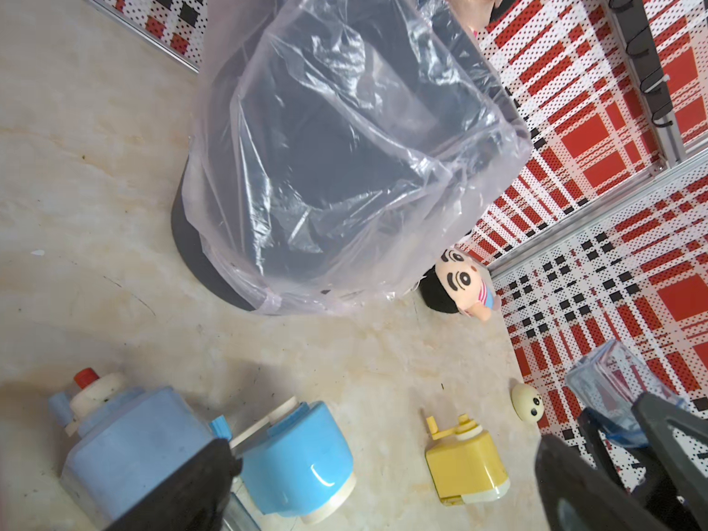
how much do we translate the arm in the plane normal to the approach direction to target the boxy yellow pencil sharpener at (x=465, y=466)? Right 10 cm / down 27 cm.
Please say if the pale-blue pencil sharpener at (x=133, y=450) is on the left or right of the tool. Left.
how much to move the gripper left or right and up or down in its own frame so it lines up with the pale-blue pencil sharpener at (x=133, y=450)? Left 13 cm / down 6 cm.
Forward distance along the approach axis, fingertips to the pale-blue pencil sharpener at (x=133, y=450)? Approximately 4 cm.
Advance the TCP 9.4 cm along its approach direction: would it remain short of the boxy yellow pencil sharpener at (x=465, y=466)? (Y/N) Y.
